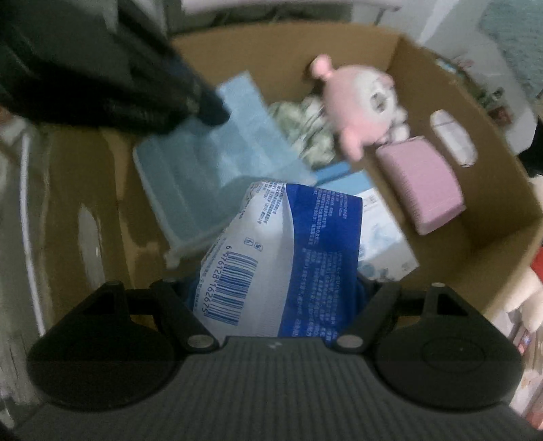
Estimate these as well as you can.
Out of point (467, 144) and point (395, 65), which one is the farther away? Point (395, 65)
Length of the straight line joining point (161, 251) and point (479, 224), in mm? 361 mm
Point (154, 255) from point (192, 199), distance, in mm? 68 mm
